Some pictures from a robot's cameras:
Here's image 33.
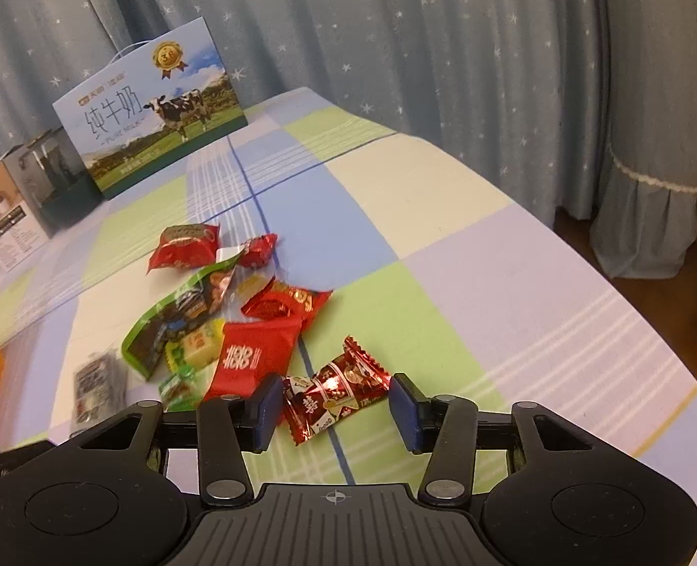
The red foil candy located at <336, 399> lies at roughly 17 cm from the camera.
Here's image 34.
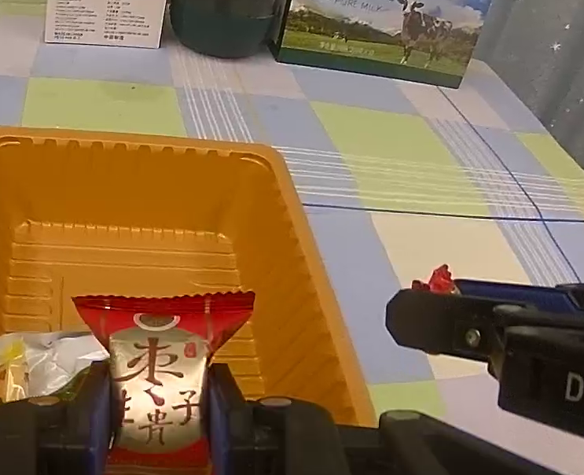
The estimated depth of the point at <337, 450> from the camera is 9 cm.
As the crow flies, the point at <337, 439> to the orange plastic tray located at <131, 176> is 34 cm.
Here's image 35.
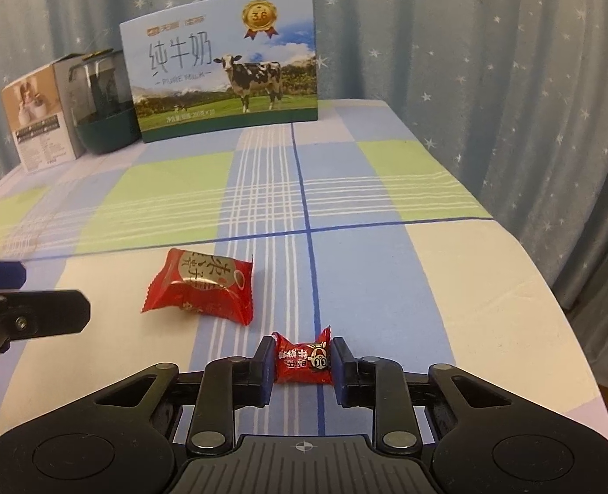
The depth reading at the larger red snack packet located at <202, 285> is 18 cm.
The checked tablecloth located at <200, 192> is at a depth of 31 cm.
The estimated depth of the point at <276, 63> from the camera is 40 cm.
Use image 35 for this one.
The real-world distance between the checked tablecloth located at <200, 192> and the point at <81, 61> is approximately 34 cm.
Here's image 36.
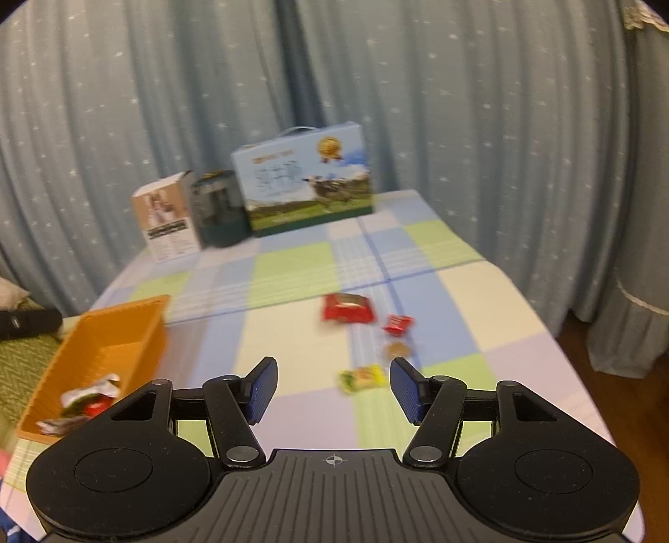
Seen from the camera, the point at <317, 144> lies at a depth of 60 cm.
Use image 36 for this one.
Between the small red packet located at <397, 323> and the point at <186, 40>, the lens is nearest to the small red packet located at <397, 323>.
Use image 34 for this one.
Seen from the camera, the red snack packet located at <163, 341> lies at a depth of 14 cm.
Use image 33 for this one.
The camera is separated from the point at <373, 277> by 24 cm.
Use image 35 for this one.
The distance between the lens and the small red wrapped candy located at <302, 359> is 13 cm.
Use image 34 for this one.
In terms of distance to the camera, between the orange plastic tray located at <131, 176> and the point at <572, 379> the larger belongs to the orange plastic tray located at <131, 176>.
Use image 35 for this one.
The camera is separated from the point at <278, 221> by 27 cm.
